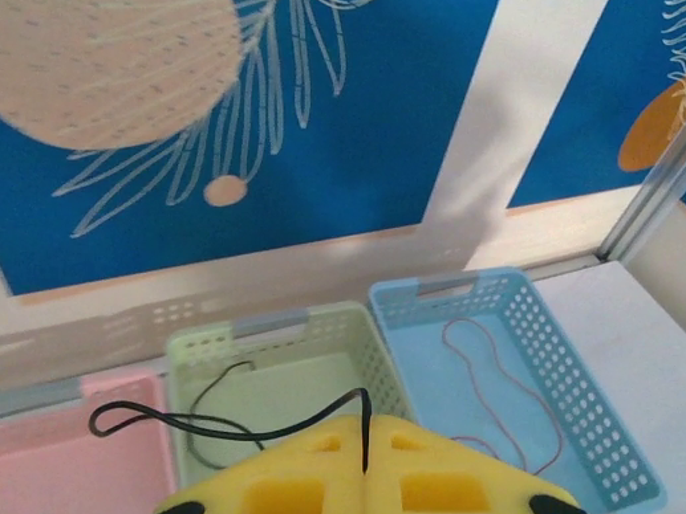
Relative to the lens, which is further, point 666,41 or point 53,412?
point 666,41

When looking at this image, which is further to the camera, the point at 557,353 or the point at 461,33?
the point at 557,353

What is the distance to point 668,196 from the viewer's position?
0.73 meters

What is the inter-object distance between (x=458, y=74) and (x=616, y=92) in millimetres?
226

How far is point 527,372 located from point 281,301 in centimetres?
31.1

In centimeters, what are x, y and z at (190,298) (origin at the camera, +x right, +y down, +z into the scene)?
(-16.0, 4.4, 55.4)

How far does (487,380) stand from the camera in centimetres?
61.7

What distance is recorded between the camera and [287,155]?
46.2 cm

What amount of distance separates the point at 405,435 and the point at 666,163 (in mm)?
784

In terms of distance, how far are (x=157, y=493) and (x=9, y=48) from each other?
38.1 cm

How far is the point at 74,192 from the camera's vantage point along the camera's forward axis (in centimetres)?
41.1

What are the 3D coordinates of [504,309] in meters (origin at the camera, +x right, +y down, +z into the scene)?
(0.210, 0.068, 0.670)

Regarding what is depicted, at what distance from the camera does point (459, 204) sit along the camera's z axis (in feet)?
2.00

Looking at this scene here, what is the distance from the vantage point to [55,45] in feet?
1.08

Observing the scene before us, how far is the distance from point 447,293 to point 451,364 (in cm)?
8.6

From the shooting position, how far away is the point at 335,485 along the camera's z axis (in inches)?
2.72

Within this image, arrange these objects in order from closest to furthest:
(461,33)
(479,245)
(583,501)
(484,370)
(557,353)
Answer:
(461,33), (583,501), (557,353), (484,370), (479,245)

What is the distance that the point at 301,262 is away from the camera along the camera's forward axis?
57.9 cm

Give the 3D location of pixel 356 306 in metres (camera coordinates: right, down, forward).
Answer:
(0.015, 0.054, 0.565)

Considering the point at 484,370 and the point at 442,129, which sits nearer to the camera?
the point at 442,129

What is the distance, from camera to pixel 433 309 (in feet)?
2.12

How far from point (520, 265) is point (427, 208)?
0.858 ft

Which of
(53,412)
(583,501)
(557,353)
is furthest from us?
(557,353)
